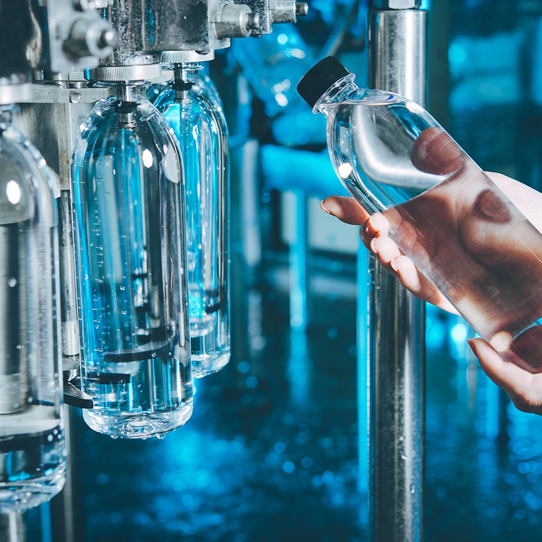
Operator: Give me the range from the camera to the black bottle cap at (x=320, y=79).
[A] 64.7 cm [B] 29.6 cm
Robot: [A] 64.7 cm
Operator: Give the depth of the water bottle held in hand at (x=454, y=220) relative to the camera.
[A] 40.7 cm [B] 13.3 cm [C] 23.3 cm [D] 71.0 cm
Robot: [D] 71.0 cm
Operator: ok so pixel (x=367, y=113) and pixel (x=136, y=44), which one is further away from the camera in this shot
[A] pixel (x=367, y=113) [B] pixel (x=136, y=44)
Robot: [A] pixel (x=367, y=113)
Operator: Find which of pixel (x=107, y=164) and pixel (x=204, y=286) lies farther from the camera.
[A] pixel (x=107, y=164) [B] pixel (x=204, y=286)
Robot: [B] pixel (x=204, y=286)
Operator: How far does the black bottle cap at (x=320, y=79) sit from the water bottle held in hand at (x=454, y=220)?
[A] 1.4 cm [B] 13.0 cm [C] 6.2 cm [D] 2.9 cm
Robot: [B] 13.0 cm
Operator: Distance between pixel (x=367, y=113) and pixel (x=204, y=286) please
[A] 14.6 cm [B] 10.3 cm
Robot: [A] 14.6 cm
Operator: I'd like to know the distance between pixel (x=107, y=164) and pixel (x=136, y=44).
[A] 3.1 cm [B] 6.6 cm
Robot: [B] 6.6 cm
